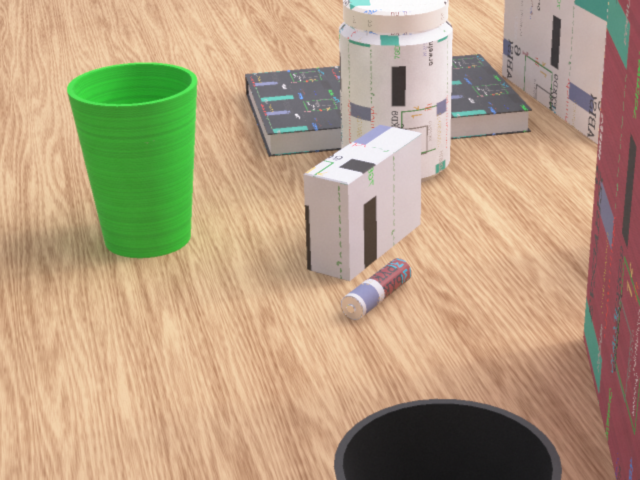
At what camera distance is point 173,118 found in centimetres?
69.5

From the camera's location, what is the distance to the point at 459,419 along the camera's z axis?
453 millimetres

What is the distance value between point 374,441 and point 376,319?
8.57 inches

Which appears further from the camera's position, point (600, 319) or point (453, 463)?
point (600, 319)

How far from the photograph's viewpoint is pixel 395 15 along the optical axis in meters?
0.761

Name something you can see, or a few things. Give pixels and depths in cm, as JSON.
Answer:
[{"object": "cup", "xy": [139, 153], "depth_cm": 69.6}, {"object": "battery", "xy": [376, 289], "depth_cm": 66.6}]

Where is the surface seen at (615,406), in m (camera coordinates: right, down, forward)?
(0.126, 0.071, 0.537)

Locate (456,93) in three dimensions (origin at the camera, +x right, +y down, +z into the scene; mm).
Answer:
(100, -107, 916)

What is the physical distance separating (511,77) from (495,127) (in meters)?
0.110

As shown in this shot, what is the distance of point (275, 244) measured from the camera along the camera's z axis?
0.744 metres

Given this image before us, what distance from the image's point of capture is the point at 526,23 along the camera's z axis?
941 mm

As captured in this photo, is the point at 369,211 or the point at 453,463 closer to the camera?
the point at 453,463

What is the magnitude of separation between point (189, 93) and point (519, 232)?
212 millimetres

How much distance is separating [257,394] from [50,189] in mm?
288

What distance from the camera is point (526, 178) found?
81.9 centimetres

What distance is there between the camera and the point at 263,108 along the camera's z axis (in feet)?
2.954

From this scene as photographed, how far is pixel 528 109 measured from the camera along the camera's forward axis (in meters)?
0.883

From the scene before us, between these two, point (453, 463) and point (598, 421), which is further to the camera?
point (598, 421)
